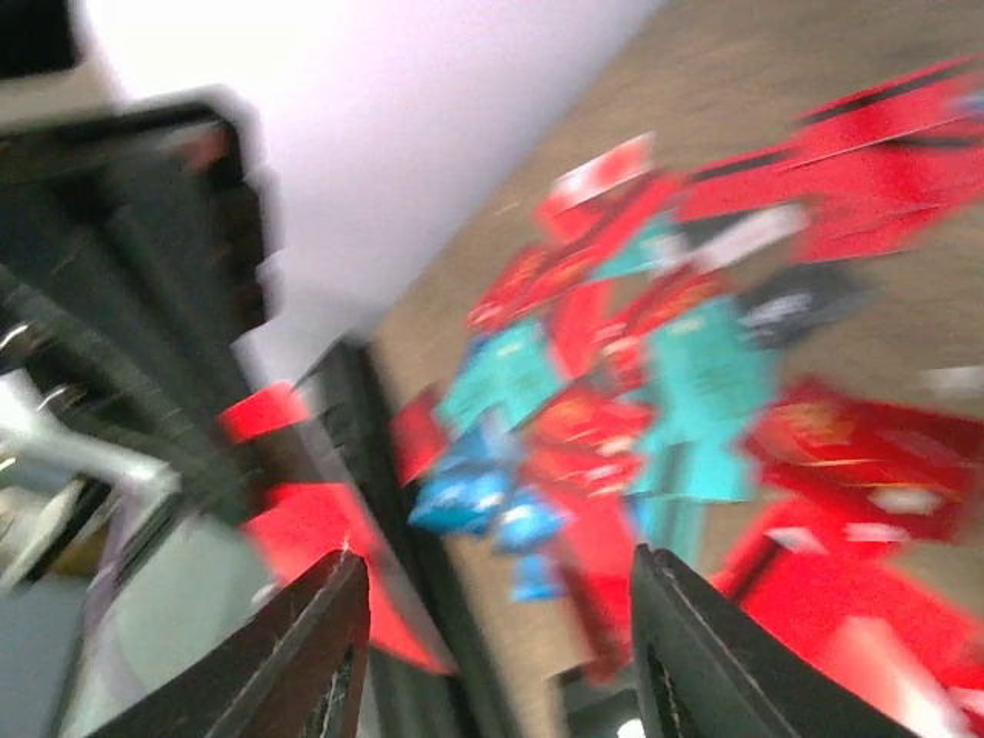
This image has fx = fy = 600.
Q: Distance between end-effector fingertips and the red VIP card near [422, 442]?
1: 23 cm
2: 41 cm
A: 2
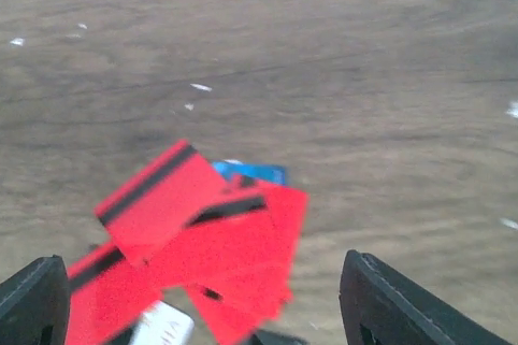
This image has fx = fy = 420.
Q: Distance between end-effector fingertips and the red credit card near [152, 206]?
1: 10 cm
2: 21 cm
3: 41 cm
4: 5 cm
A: 2
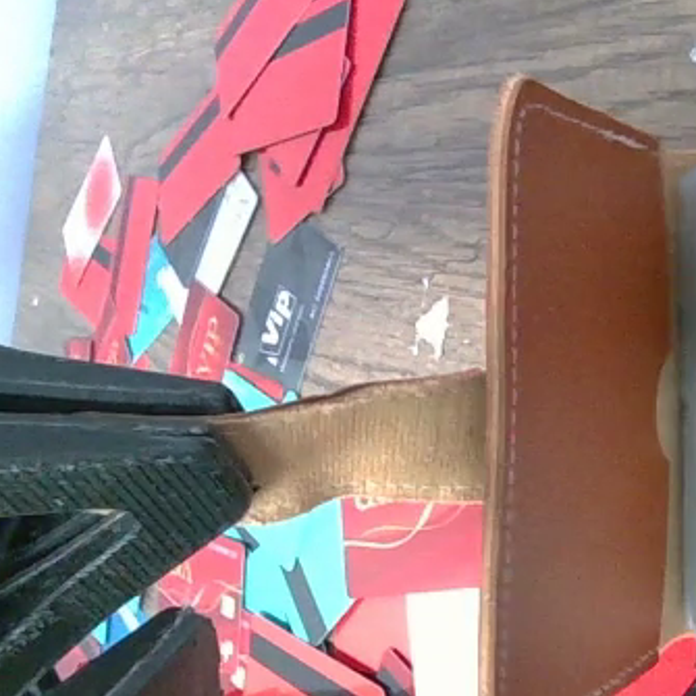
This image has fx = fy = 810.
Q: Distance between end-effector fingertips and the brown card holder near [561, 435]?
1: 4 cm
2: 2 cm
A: 1
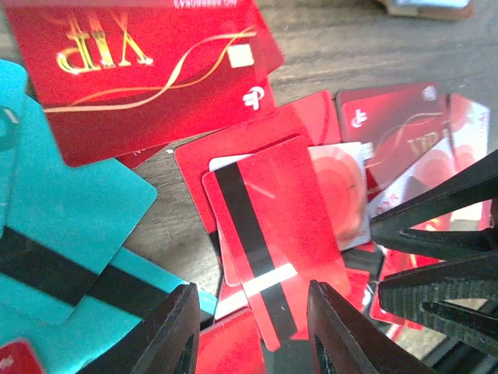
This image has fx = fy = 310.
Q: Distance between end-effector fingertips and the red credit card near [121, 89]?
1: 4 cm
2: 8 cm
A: 2
